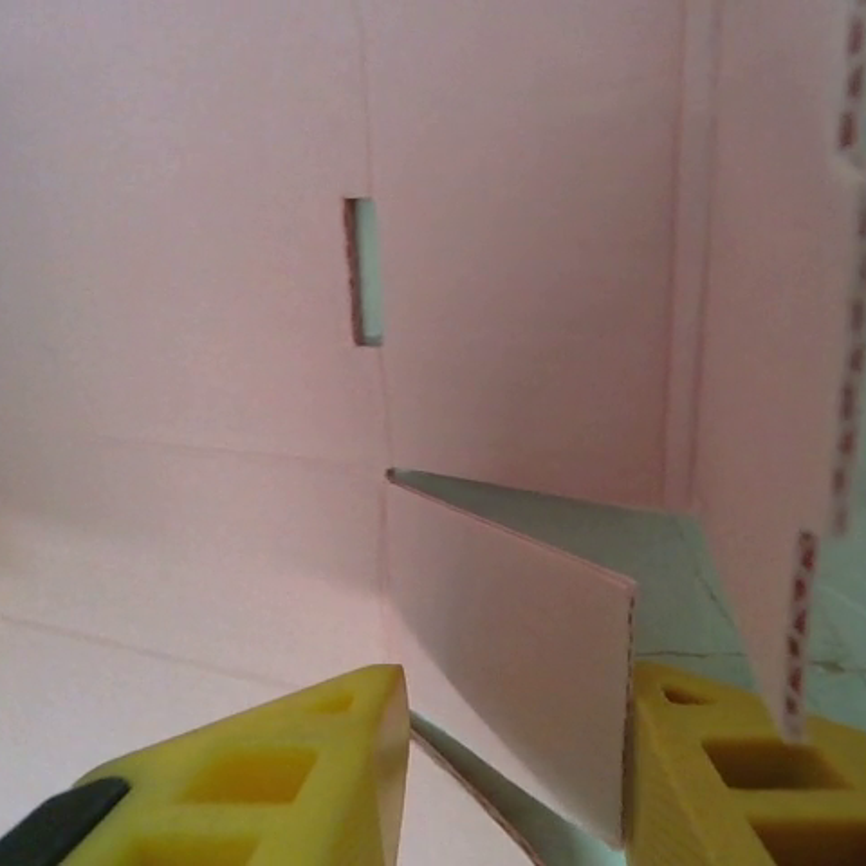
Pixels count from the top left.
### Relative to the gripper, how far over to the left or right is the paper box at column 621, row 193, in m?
0.013 metres right

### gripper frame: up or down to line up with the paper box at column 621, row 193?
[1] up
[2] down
[1] up

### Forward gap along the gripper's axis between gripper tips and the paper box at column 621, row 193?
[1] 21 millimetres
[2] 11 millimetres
[1] 21 millimetres

